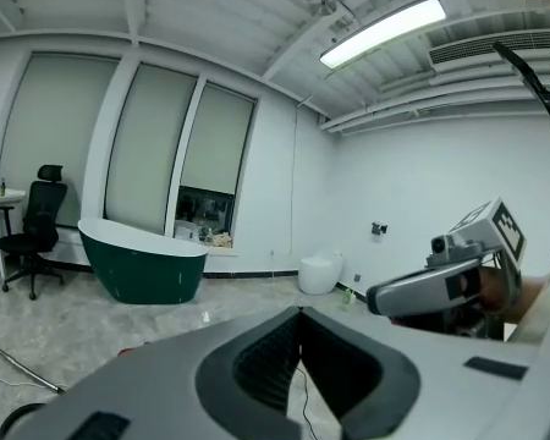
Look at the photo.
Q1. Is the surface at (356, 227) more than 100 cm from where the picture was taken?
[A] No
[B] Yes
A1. B

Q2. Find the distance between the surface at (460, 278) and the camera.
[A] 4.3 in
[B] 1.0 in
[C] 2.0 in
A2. A

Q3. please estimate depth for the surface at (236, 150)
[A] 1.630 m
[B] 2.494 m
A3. B

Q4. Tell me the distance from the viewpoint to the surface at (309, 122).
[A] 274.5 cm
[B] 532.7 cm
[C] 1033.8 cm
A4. A

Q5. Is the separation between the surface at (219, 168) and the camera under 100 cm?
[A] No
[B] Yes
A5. A

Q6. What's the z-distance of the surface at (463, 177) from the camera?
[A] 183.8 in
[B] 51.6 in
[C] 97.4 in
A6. B

